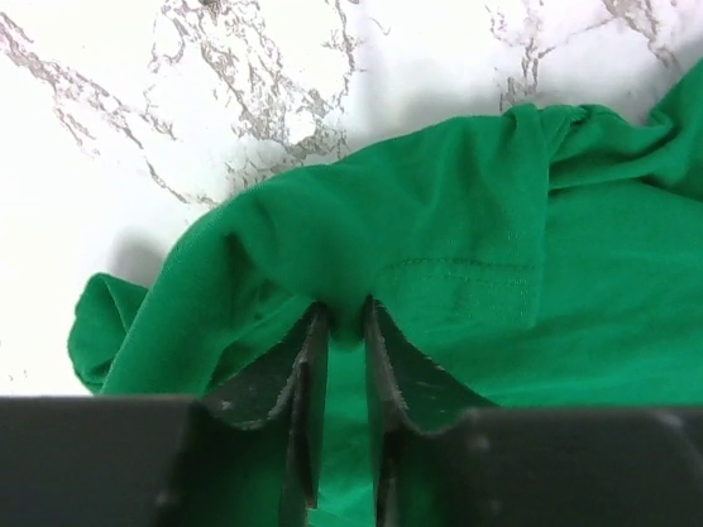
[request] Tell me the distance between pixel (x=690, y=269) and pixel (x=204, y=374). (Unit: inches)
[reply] 6.0 in
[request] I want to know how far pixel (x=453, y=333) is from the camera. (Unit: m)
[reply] 0.166 m
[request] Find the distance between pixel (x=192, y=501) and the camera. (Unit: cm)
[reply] 3.5 cm
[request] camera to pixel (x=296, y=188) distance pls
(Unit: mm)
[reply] 140 mm
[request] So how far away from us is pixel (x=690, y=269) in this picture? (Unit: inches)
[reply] 5.8 in
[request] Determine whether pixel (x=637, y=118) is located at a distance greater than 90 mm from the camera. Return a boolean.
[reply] True
